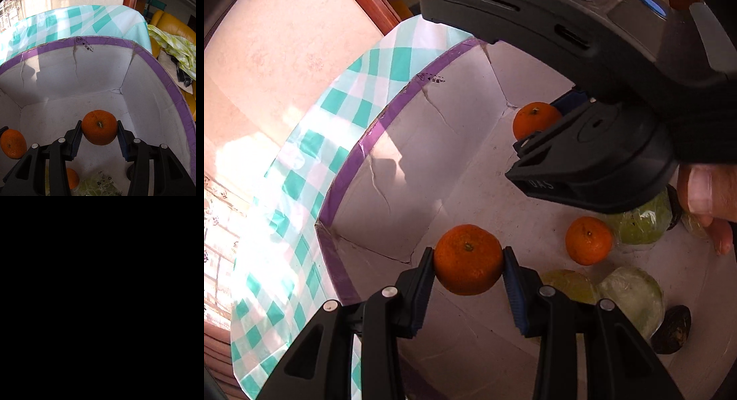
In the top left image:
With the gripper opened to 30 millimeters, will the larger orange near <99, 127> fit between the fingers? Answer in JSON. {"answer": false}
